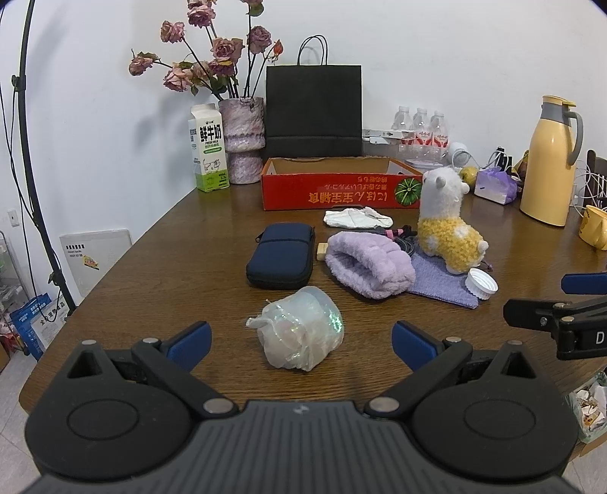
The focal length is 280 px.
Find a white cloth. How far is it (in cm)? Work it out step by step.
Location: (365, 218)
Edges: (324, 217), (390, 217)
Size in pixels = 390 - 324 = 66 px
Actual size: about 11.3 cm
Distance = focal length * actual size / size in pixels = 280 * 11.3 / 66 = 47.9 cm
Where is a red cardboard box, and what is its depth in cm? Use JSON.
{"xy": [315, 182], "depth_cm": 51.3}
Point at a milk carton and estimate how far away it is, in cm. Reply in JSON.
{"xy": [205, 125], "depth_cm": 63.0}
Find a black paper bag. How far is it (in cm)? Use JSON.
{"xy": [313, 103], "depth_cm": 66.4}
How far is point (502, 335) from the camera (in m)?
0.22
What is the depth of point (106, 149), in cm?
77.8
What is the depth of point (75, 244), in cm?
92.5
